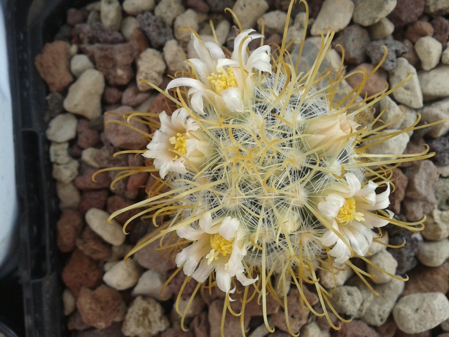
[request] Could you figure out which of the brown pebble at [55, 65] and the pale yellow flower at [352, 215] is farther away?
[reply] The brown pebble
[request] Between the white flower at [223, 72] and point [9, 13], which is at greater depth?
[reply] Point [9, 13]
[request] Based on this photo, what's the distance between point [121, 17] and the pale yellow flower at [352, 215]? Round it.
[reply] 8 centimeters
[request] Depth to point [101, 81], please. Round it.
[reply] 14 centimeters
